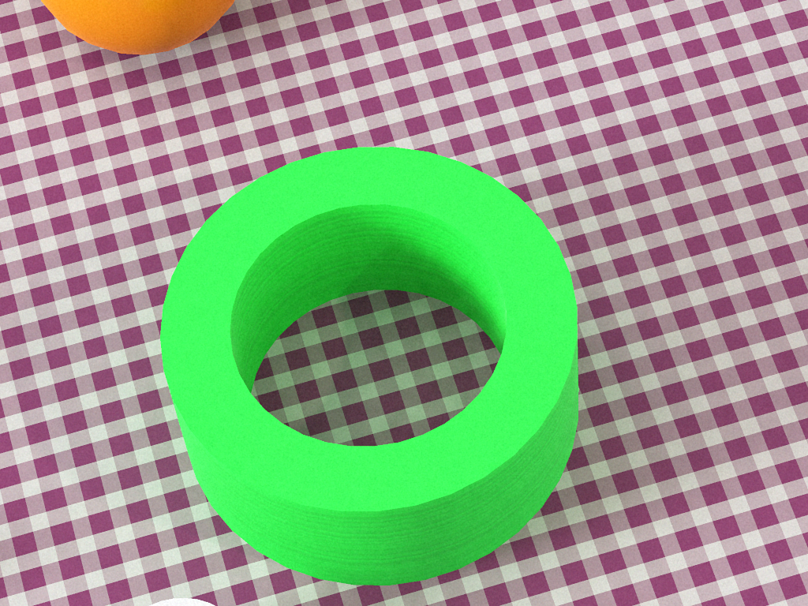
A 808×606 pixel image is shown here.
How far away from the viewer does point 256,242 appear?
77.2 centimetres

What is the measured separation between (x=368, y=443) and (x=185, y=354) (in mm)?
67

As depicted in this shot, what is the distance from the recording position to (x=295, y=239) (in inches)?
30.70

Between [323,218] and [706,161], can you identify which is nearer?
[323,218]

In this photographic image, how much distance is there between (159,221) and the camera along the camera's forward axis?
2.737 ft

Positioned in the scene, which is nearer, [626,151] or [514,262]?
[514,262]

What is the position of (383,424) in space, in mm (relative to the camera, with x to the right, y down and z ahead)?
(-6, 35, 795)

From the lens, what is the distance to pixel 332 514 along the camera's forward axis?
73.2cm

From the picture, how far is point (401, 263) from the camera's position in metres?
0.803

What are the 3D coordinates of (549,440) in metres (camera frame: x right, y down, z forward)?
(0.040, 0.037, 0.753)

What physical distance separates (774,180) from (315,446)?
0.583 ft

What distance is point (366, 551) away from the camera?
751mm

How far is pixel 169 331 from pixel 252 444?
1.68 inches

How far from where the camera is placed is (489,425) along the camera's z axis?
0.739m

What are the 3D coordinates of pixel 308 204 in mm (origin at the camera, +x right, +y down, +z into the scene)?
(-27, -28, 777)

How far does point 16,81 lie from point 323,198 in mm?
136

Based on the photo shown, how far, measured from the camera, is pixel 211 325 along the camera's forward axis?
2.492 feet

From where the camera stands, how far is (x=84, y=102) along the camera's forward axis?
2.813 feet

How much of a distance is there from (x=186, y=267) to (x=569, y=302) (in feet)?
0.351

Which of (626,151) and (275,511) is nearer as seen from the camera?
(275,511)

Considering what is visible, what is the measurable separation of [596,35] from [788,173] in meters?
0.077
